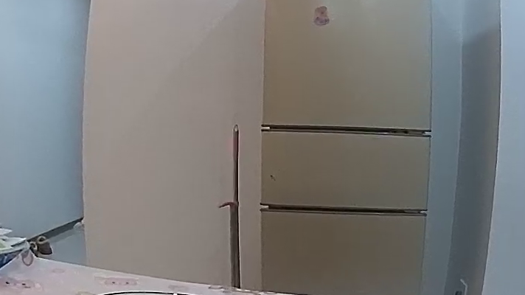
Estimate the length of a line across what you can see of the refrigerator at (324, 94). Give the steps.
Physical span: about 50.9 cm
Opposite edges: (264, 93), (431, 98)
Span in pixels = sqrt((431 - 264)^2 + (98 - 93)^2) = 167 px
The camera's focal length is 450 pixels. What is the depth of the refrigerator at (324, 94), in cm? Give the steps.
Depth = focal length * physical span / span in pixels = 450 * 50.9 / 167 = 137.2 cm
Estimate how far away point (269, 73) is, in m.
1.337
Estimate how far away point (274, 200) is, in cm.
139.5
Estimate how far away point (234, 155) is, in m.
1.642
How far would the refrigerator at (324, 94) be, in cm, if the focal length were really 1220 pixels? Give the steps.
Depth = focal length * physical span / span in pixels = 1220 * 50.9 / 167 = 371.8 cm
